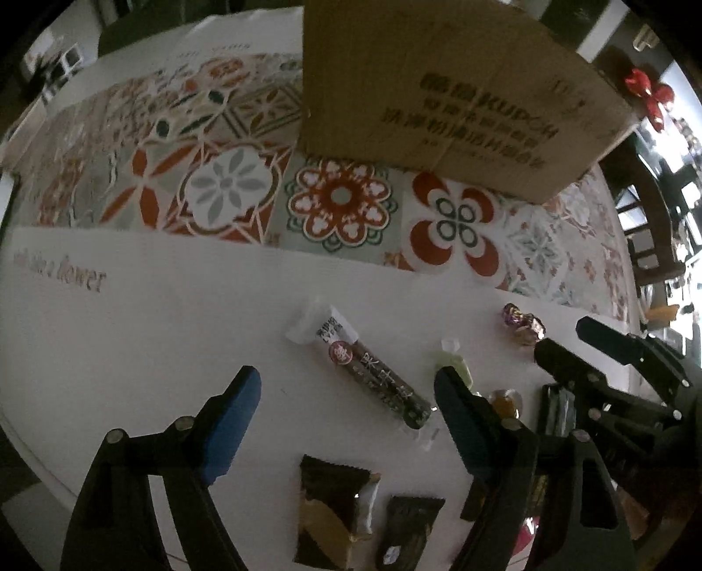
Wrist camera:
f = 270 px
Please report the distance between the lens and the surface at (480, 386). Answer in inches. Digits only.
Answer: 6.4
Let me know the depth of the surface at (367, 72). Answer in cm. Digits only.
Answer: 10.7
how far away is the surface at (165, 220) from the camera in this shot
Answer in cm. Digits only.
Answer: 16.6
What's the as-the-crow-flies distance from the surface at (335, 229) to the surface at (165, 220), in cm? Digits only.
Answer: 13.2
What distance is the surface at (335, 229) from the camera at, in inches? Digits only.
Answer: 7.0
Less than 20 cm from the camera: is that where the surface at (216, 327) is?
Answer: yes
